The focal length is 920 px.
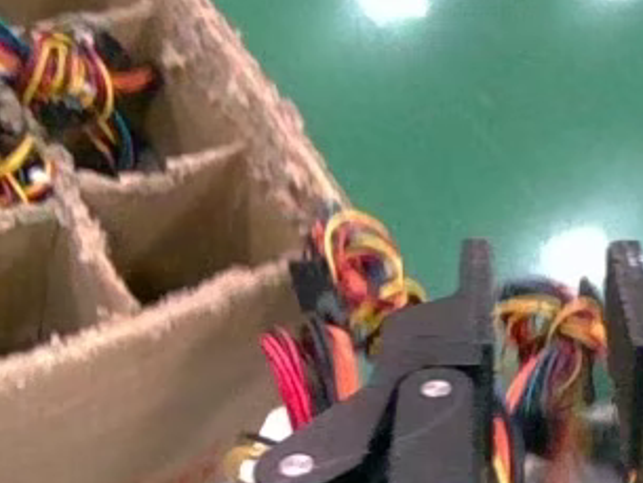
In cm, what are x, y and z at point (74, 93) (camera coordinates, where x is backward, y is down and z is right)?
(-45.8, -6.8, -11.2)

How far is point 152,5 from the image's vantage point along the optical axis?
0.508m

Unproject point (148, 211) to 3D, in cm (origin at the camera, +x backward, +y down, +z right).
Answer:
(-46.9, -1.4, -8.1)

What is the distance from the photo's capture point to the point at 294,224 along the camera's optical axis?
1.482 ft

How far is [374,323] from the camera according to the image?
14.55 inches

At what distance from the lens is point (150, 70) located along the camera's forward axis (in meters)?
0.515

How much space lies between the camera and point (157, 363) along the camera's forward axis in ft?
1.314

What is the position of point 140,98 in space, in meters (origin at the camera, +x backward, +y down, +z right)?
(-0.530, -0.078, -0.095)

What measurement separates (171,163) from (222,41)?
0.222 ft

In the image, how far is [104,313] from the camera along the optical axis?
1.330 ft

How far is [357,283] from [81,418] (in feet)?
0.418

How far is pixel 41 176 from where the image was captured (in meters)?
0.429

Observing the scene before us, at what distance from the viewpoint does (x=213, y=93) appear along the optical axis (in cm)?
48.4

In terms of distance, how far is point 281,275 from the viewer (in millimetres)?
410
